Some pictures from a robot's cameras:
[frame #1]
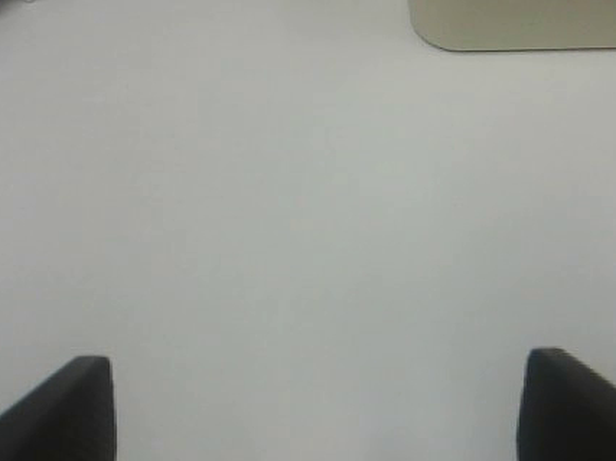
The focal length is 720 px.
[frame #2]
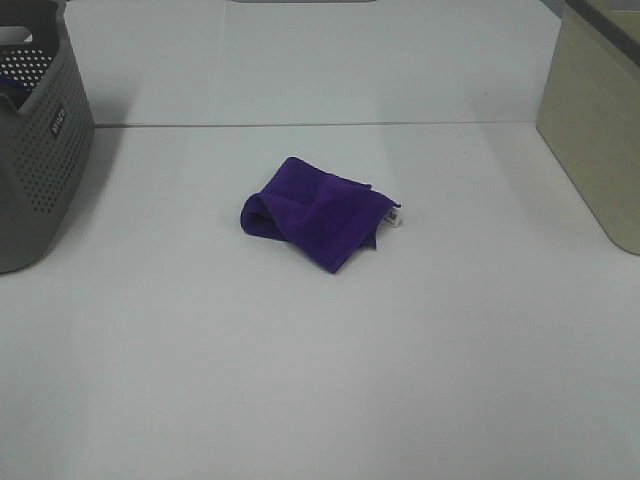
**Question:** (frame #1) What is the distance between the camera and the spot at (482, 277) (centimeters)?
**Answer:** About 38.5 cm

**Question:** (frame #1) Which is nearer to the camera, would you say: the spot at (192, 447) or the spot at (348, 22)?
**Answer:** The spot at (192, 447)

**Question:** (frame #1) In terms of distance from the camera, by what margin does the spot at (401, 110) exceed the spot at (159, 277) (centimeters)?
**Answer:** About 6.2 cm

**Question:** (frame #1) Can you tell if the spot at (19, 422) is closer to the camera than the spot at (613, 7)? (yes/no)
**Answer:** Yes

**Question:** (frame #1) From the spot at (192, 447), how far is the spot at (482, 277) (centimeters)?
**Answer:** About 17.1 cm

